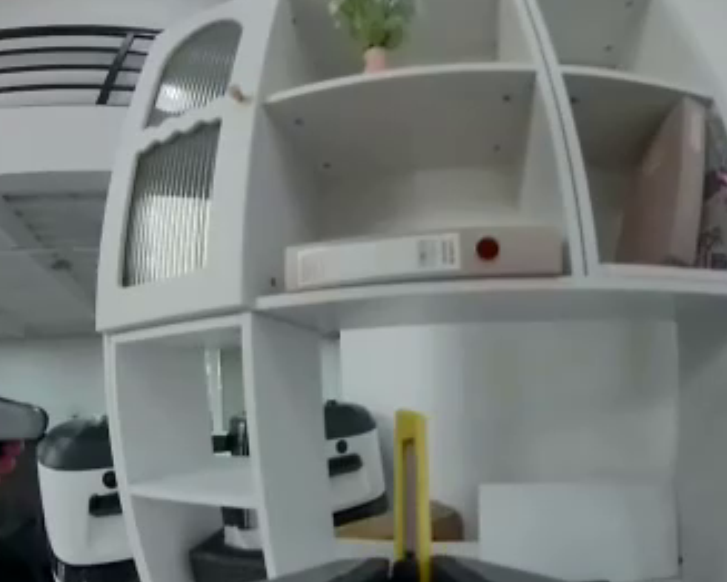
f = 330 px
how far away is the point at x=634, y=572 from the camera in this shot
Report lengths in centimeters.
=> Around 33.7 centimeters.
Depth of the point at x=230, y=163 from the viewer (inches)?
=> Depth: 18.7 inches.
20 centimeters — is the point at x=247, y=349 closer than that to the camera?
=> No
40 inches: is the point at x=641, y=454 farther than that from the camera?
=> No
